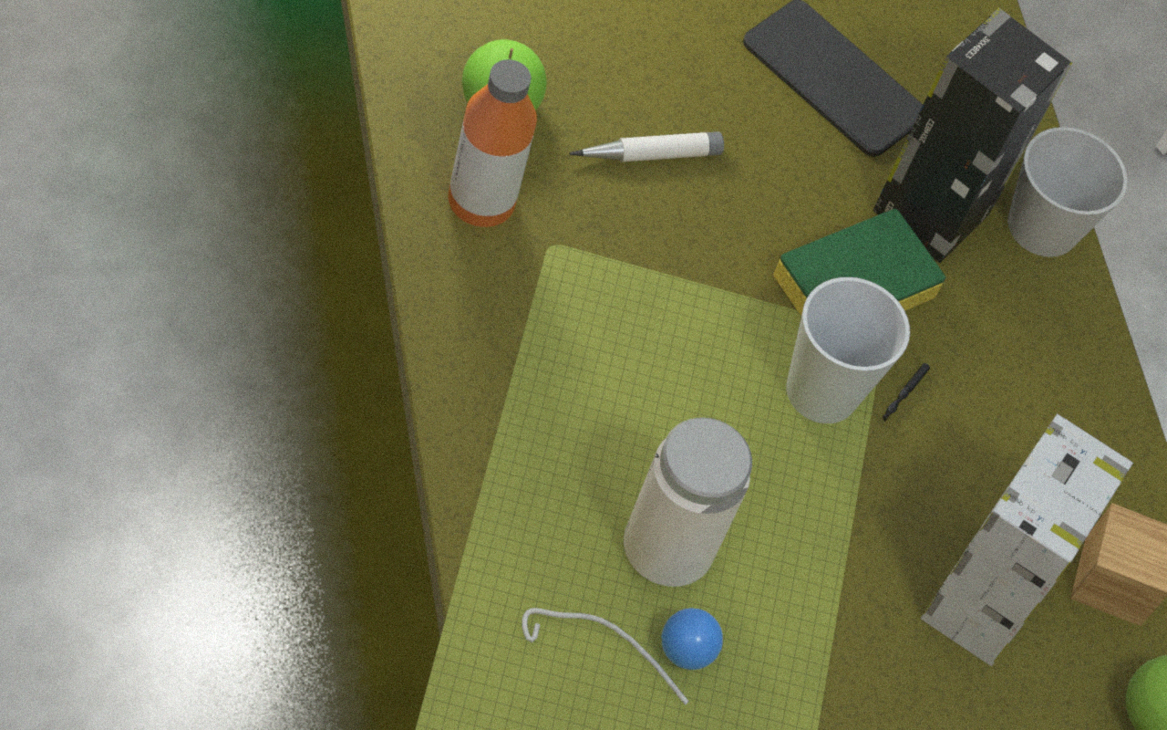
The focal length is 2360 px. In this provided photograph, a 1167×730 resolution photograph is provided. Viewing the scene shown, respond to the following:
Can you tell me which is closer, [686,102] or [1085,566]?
[1085,566]

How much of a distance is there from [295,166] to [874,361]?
1.04m

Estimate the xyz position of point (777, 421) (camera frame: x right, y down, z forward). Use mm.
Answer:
(146, 42, 1781)

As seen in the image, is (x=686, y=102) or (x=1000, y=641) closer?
(x=1000, y=641)

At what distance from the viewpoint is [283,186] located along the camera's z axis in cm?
261.2

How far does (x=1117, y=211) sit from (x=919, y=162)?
3.415ft

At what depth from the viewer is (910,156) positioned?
6.008 ft

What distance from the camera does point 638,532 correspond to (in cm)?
165.6

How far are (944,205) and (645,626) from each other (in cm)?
42.5

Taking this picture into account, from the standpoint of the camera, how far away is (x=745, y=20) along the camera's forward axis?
198.6cm

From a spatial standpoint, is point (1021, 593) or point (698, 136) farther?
point (698, 136)

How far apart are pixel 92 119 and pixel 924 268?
3.727ft

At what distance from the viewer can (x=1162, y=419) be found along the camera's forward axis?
8.704 feet

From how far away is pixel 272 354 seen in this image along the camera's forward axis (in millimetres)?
2497

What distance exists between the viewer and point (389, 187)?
1833 millimetres

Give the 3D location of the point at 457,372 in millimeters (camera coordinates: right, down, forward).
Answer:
(-94, 6, 1756)

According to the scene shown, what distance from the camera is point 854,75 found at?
1.96 meters
